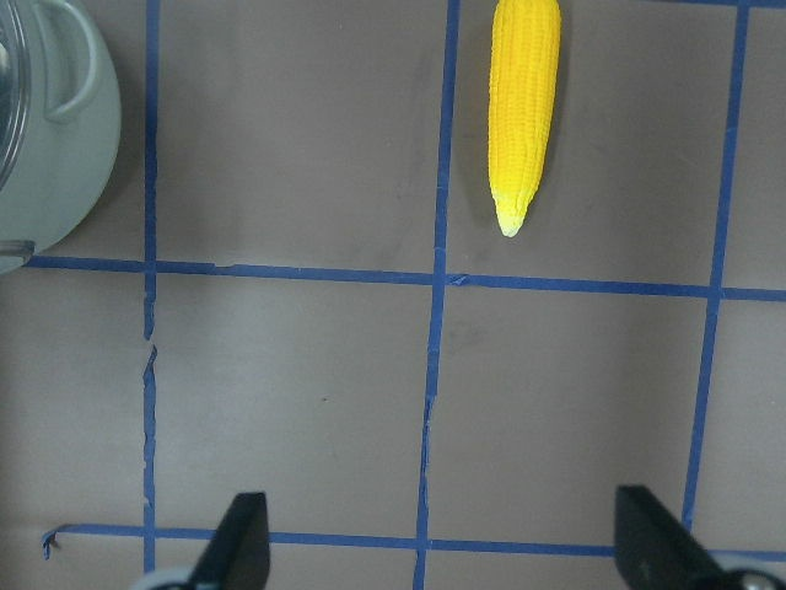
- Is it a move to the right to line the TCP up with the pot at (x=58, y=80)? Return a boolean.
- False
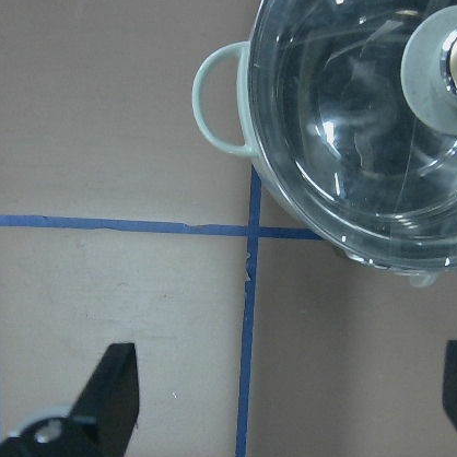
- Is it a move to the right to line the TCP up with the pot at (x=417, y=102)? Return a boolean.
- True
